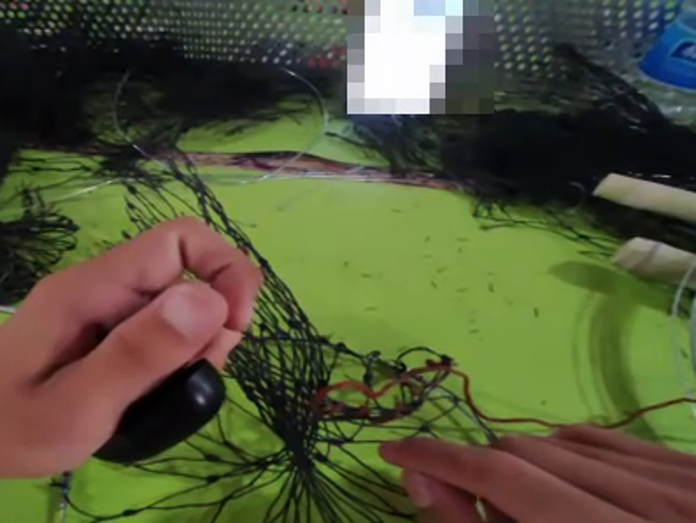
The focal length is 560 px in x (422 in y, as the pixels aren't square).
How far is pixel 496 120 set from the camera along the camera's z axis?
50.6cm

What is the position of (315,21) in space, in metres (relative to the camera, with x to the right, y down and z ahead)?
(-0.046, -0.378, 0.715)

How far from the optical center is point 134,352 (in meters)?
0.12

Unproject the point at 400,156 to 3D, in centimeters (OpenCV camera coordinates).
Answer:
(3.7, -11.0, 48.1)

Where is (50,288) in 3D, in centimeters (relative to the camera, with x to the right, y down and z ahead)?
(-7.8, 0.9, 13.5)

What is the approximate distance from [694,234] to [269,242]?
280 millimetres

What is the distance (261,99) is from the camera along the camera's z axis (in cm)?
52.2

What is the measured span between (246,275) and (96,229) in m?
0.27

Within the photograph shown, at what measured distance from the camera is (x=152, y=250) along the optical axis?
0.478 feet

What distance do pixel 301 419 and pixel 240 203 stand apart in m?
0.24

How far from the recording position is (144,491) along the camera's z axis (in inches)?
9.02

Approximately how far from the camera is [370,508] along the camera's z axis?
21.5cm

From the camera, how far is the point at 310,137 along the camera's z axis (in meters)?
0.49

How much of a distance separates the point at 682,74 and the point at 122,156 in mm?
416

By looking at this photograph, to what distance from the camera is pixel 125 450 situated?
13.9 centimetres

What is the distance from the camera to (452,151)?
48.7 centimetres
